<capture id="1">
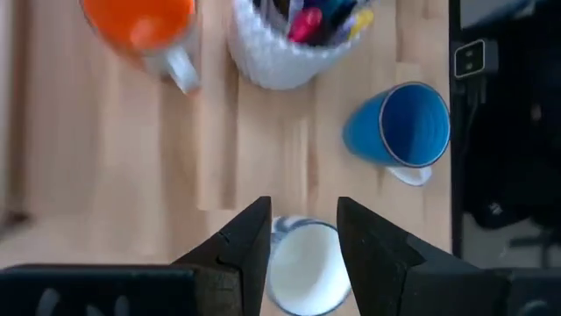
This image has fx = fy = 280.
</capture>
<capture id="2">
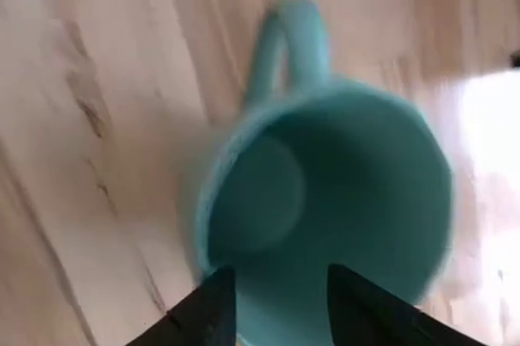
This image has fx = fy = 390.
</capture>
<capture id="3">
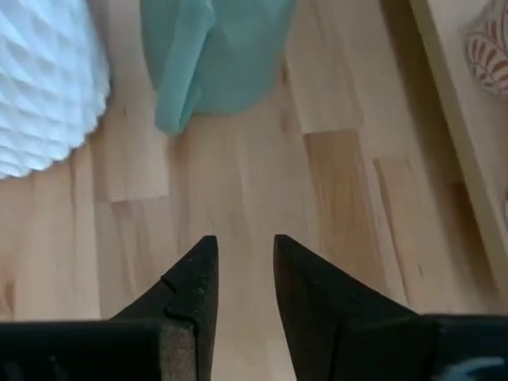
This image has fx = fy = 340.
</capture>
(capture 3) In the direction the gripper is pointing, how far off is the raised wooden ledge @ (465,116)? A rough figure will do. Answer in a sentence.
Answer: Ignoring sideways offset, the raised wooden ledge @ (465,116) is ahead of the fingertips along the tool axis by 9 centimeters.
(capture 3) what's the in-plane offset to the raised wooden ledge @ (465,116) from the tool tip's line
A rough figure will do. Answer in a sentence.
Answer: To aim the arm at the raised wooden ledge @ (465,116), jog it 12 centimeters to the right and 3 centimeters up.
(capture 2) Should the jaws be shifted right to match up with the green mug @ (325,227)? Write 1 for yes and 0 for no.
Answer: 1
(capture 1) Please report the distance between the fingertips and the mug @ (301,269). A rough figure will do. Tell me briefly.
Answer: Distance from the fingertips to the mug @ (301,269): 15 centimeters.
